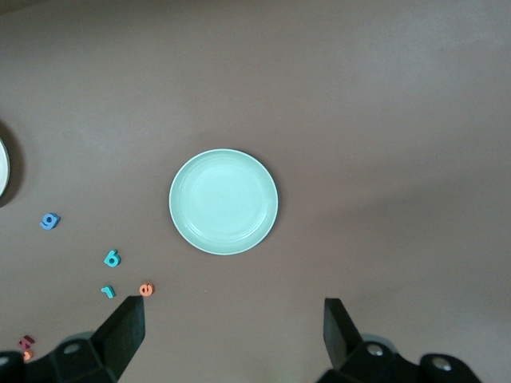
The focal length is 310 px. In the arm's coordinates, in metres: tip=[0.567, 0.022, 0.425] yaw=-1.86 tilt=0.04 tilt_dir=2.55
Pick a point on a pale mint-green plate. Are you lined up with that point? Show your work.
Pale mint-green plate: at (223, 201)
Where the gripper would land: (251, 190)
Gap right in the picture: about -0.053 m
Gap up in the picture: about -0.019 m
Picture right, in the arm's axes = (cos(yaw), sin(yaw)) = (cos(-1.86), sin(-1.86)) = (-0.285, -0.958)
Picture up, in the arm's axes = (-sin(yaw), cos(yaw)) = (0.958, -0.285)
Move = gap right * picture right + gap up * picture up = -0.053 * (-0.285, -0.958) + (-0.019) * (0.958, -0.285) = (-0.003, 0.056) m
Goal = tip + move = (0.567, 0.022) + (-0.003, 0.056) = (0.564, 0.078) m
Distance to move = sqrt((-0.003)^2 + 0.056^2) = 0.056 m
Lined up (within 0.02 m)? 0.056 >= 0.02, so no
